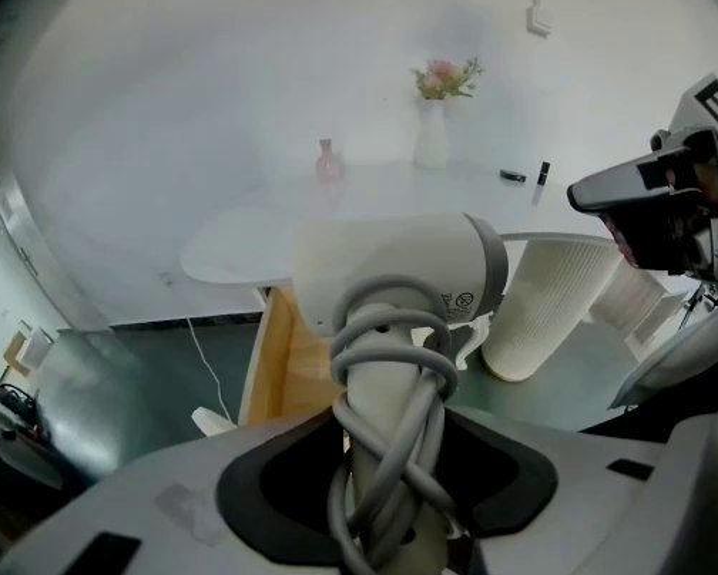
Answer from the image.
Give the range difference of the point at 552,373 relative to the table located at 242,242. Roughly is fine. 44 cm
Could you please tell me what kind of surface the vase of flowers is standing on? A white tabletop
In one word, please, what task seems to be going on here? Tidying
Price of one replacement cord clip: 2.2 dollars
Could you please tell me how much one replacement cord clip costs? One replacement cord clip costs 2.2 dollars.
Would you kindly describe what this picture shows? A white hair dryer with a grey cord wrapped around its handle is in the foreground, in front of a white table holding a vase of flowers, a small pink bottle and two small dark items, with an open wooden drawer below.
